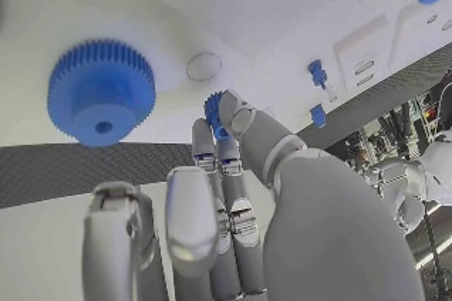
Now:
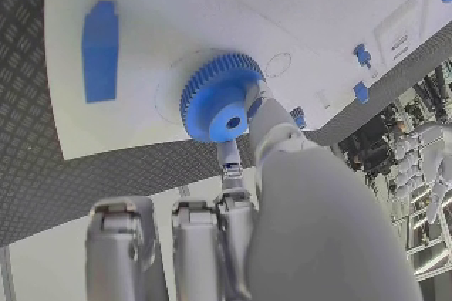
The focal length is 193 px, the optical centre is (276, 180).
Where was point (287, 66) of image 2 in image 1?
[217, 71]
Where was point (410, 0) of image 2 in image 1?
[379, 18]
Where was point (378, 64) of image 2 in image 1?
[339, 88]
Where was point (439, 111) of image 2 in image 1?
[402, 146]
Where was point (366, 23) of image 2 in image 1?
[322, 34]
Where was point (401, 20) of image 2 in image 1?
[367, 40]
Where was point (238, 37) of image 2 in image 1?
[139, 26]
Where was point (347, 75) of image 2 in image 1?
[300, 94]
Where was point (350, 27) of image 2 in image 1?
[301, 35]
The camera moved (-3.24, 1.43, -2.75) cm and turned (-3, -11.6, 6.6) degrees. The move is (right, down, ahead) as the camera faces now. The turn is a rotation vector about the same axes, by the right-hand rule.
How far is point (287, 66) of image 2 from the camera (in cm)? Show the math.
Match in image 1: (217, 71)
Lens distortion: too large to triangulate
Depth by eye ≈ 15.1 cm
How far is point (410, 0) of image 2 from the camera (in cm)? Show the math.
Match in image 1: (379, 18)
Lens distortion: too large to triangulate
Depth by eye ≈ 12.9 cm
